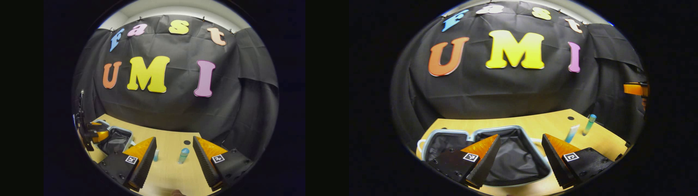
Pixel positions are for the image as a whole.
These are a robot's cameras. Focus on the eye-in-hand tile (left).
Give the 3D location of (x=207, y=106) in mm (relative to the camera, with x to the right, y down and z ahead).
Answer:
(276, 68, 703)

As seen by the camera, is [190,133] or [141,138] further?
[190,133]

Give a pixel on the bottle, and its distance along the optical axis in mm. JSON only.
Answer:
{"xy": [183, 155], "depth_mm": 337}

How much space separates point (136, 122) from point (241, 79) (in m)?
1.217

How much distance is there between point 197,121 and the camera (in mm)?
727

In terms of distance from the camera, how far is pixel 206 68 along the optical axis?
24.08 inches

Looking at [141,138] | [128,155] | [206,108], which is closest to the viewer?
[128,155]

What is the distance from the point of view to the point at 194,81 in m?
0.639

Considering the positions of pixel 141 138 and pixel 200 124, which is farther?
pixel 200 124

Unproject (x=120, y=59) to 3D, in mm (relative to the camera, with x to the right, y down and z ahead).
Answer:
(-589, -477, 661)

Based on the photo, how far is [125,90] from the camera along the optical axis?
0.715 m

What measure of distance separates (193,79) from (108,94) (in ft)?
2.995

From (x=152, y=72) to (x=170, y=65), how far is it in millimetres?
164

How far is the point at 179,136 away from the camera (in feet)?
2.215

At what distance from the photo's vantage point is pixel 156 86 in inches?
26.31

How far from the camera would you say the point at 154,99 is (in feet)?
2.253

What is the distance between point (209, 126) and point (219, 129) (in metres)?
0.139

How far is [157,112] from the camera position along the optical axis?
2.318 feet
